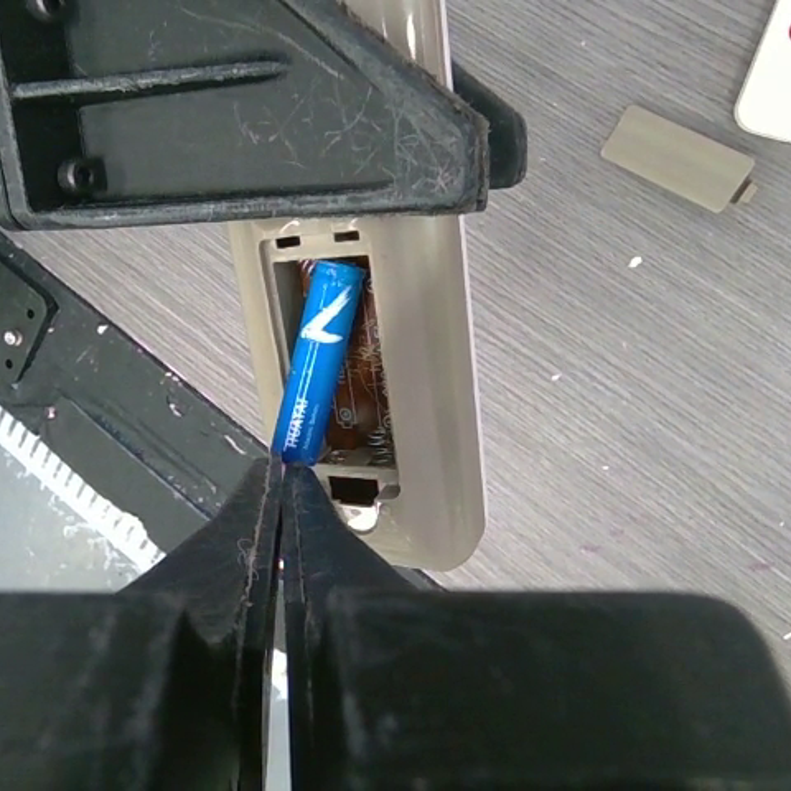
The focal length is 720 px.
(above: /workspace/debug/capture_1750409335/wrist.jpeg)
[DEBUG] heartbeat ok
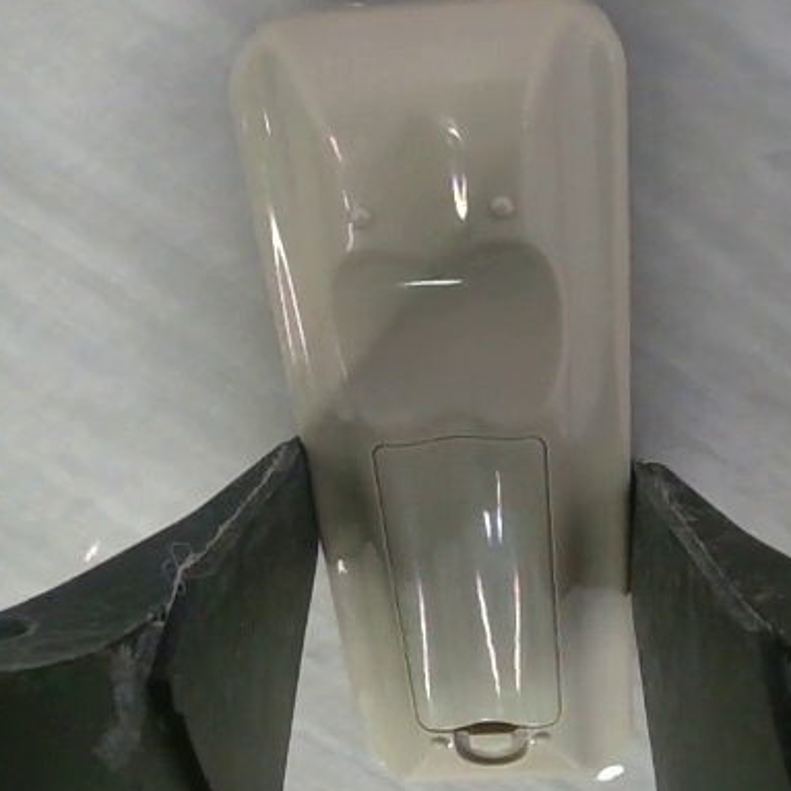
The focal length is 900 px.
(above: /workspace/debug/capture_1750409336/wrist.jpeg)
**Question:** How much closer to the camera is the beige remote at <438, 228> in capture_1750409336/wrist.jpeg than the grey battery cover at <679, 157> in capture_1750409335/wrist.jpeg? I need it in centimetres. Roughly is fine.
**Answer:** 18cm

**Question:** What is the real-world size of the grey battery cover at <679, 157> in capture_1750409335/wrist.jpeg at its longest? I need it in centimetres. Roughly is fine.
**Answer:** 6cm

